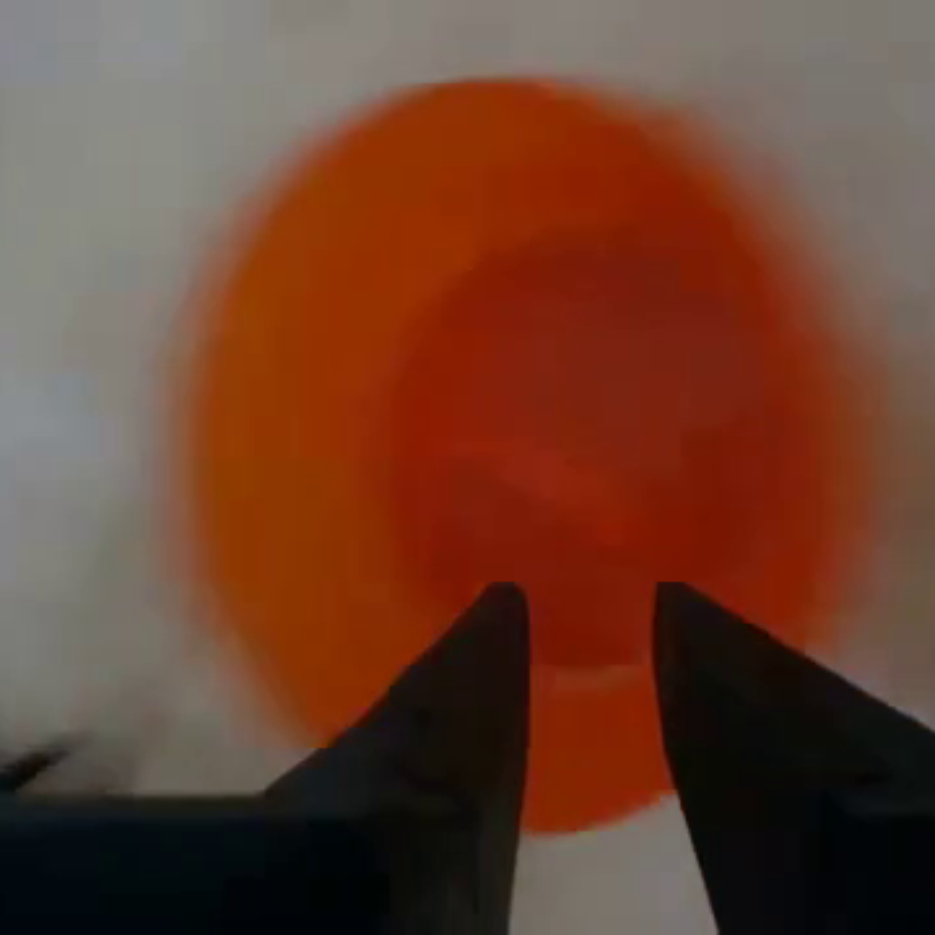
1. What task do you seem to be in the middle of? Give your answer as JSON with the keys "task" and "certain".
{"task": "positioning the gripper over a round orange-red bowl-like object, perhaps to grasp it or put something in it", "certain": false}
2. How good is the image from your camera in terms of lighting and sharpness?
The image is dim and quite blurry, with soft edges and little fine detail.
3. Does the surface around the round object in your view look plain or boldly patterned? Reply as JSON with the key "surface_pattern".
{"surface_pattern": "plain"}
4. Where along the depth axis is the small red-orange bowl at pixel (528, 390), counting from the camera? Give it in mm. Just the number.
180
